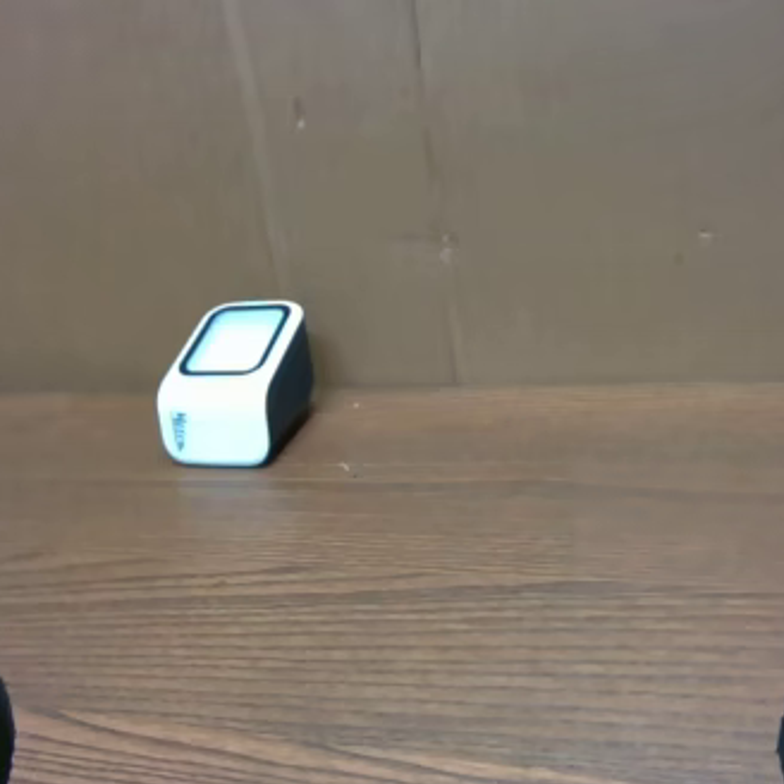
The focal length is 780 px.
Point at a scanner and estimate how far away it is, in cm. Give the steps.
Location: (240, 383)
Edge pixels: (161, 384), (314, 384)
Apparent span = 314 − 161 = 153 px
Real span ≈ 11.6 cm
Depth = focal length × real span / apparent span = 780 × 11.6 / 153 = 59.1 cm
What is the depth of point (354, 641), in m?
0.383
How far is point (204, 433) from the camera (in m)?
0.566
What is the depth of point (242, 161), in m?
0.625
